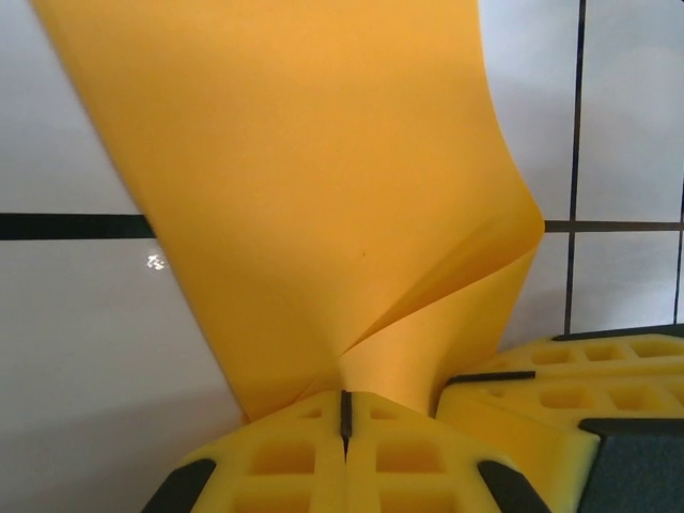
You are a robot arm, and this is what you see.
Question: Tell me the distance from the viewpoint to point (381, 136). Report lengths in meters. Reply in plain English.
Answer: The depth of point (381, 136) is 0.098 m.

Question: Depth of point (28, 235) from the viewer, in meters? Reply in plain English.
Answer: The depth of point (28, 235) is 0.063 m.

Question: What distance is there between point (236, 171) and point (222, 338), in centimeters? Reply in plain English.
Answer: The direct distance between point (236, 171) and point (222, 338) works out to 3.2 cm.

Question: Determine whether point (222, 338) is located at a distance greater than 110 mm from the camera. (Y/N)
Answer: N

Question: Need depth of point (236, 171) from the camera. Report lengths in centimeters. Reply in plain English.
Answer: From the lens, point (236, 171) is about 8.0 cm away.

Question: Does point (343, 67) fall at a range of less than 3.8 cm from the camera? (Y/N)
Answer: N

